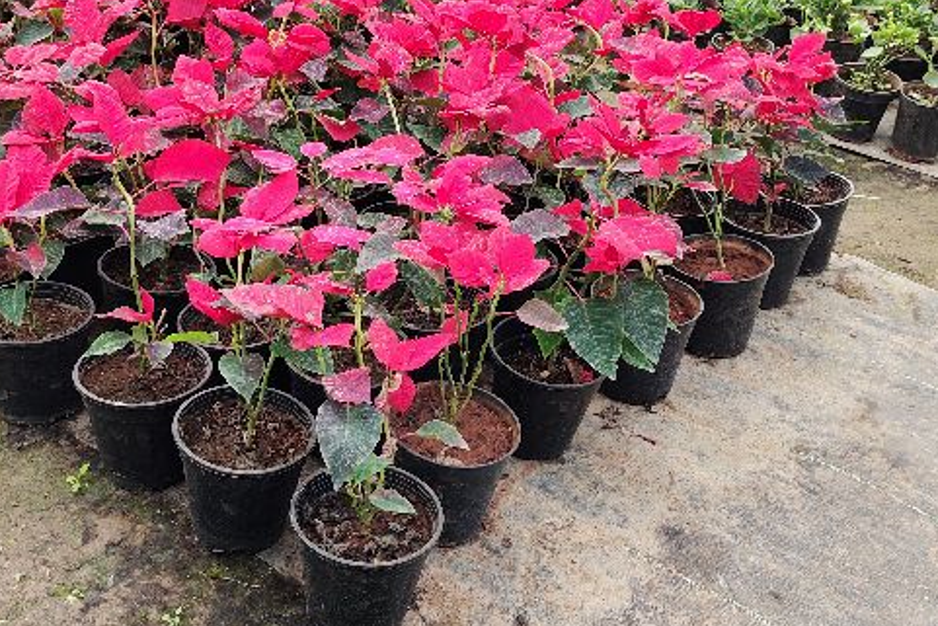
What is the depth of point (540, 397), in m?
2.23
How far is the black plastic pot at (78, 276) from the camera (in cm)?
262.5
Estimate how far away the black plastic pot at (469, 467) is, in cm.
196.3
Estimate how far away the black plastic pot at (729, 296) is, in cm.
265.8
